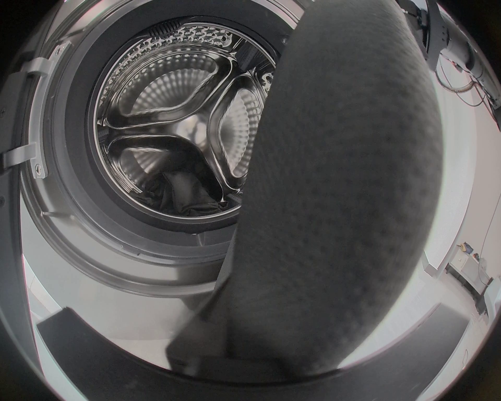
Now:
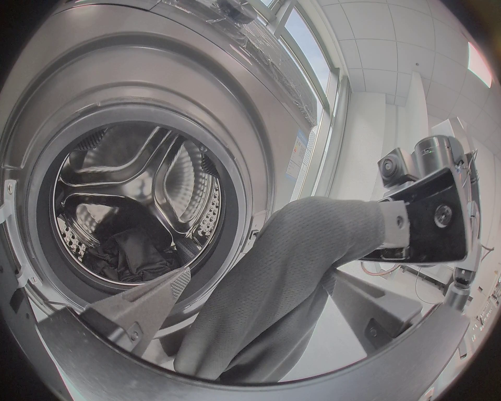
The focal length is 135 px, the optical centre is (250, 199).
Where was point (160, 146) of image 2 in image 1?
[216, 90]
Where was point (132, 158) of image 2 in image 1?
[186, 98]
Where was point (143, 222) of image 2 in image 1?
[194, 169]
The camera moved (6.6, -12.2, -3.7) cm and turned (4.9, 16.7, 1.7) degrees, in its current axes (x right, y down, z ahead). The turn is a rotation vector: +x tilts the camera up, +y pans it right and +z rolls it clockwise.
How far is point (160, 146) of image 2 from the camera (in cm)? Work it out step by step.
Match in image 1: (216, 90)
Lens distortion: too large to triangulate
Depth by eye ~ 33.5 cm
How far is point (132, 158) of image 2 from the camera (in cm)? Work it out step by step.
Match in image 1: (186, 98)
Lens distortion: too large to triangulate
Depth by eye ~ 28.7 cm
